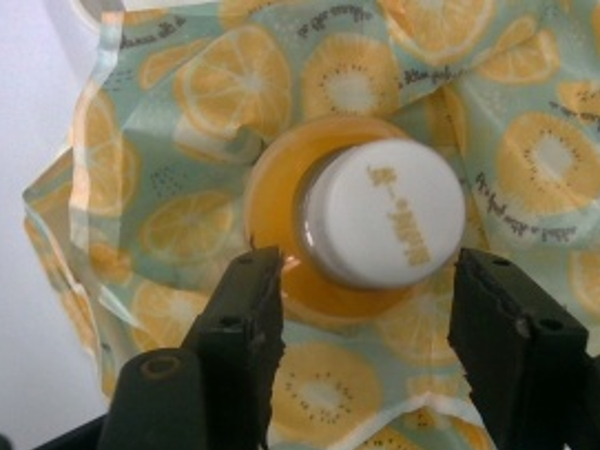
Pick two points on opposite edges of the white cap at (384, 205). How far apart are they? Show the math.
Actual size ≈ 2.9 cm
Endpoints: (384, 140), (384, 287)
Apparent size = 287 - 140 = 147 px
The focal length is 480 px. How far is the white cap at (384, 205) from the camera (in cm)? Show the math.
Distance from the camera = focal length · actual size / apparent size = 480 · 2.9 / 147 = 9.5 cm
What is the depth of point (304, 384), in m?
0.19
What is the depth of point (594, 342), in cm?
19.2
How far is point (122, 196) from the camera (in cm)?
18.9
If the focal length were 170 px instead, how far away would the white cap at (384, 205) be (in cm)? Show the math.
Distance from the camera = focal length · actual size / apparent size = 170 · 2.9 / 147 = 3.4 cm
